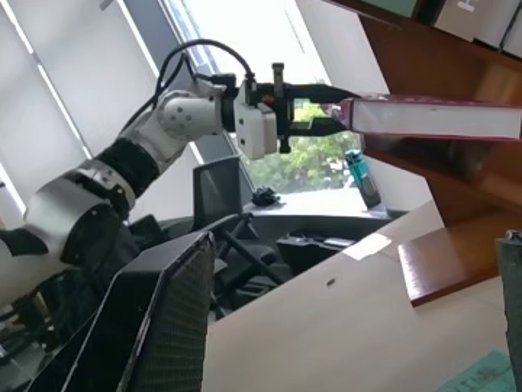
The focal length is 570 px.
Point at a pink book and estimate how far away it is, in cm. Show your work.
Pixel: (383, 113)
Edges: (426, 136), (428, 97)
Apparent size = sqrt((428 - 426)^2 + (136 - 97)^2) = 39 px
True size: about 3.5 cm
Distance from the camera = focal length * true size / apparent size = 570 * 3.5 / 39 = 51.2 cm
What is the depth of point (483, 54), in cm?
54.5
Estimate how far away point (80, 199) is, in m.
0.530
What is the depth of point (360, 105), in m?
0.516
